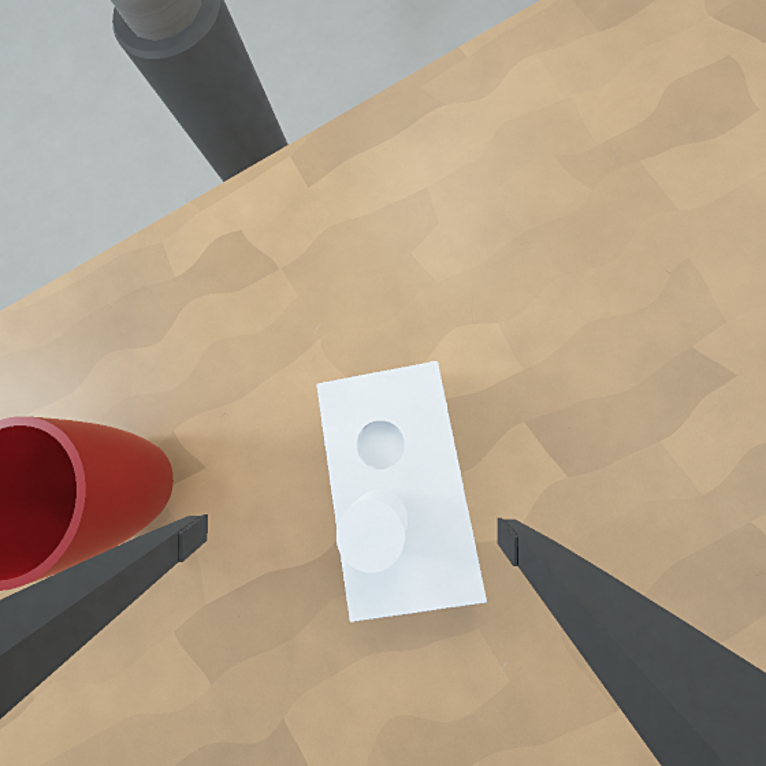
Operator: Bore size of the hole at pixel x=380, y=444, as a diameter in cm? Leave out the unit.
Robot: 2.6
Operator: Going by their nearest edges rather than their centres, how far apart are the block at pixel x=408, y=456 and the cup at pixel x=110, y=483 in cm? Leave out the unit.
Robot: 10.4
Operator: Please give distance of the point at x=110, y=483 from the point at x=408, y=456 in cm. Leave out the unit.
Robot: 14.9
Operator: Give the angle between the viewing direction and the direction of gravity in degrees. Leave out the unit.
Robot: 11
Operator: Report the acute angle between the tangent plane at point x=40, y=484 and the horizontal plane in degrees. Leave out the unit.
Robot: 82
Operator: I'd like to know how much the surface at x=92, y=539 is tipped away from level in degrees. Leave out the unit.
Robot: 89
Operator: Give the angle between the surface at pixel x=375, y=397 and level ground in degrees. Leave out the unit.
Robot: 0
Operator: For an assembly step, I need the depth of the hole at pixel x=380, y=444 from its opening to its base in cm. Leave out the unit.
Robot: 0.7
